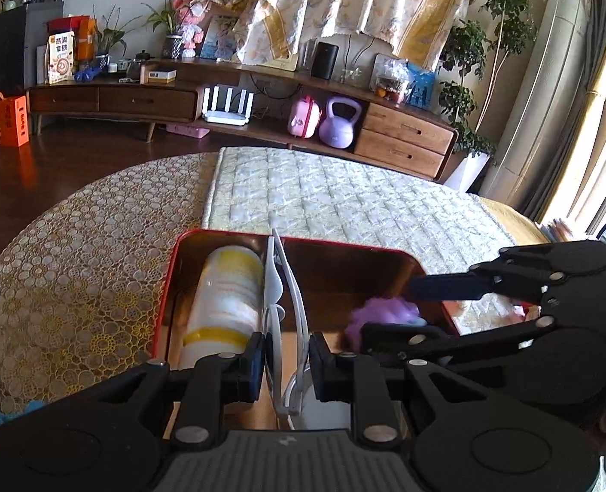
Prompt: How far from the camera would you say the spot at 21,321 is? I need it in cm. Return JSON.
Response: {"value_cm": 17}

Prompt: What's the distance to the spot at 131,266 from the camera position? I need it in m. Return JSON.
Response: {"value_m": 0.25}

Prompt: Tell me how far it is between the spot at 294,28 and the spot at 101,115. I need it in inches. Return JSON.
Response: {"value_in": 45}

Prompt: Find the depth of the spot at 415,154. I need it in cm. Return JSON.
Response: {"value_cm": 161}

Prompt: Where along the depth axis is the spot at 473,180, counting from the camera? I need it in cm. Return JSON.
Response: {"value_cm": 174}

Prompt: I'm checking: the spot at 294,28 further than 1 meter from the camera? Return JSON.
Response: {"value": true}

